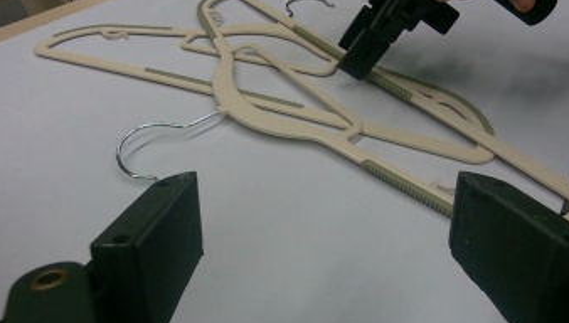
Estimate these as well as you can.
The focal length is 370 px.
What distance separates the spot at 58,42 from the camera? [centimeters]
=> 37.5
Where along the depth axis is the spot at 399,49, counting from the camera? [centimeters]
=> 34.6
Find the distance between the spot at 194,5 and the camera. [centimeters]
=> 42.8
Can you measure the spot at 58,42 to the spot at 194,5? [centimeters]
=> 14.7
Measure the spot at 103,73 to the spot at 88,143, straight line. [centimeters]
=> 9.7
Distance of the spot at 53,261 from the lens? [centimeters]
=> 19.6
camera to the spot at 88,143 distance pls
[centimeters]
=> 26.4
